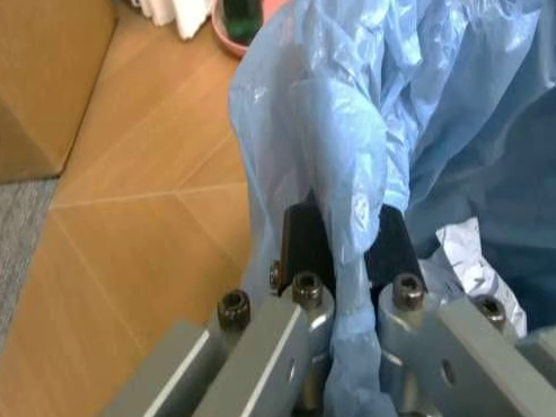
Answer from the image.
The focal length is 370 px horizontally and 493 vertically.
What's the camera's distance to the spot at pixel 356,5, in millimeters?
108 mm
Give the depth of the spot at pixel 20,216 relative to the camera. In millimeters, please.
586 mm
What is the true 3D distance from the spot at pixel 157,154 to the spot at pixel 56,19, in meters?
0.226 m
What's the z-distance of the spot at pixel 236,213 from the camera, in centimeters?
54.1 cm
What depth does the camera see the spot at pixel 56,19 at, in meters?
0.608 m
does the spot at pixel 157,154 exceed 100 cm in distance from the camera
no
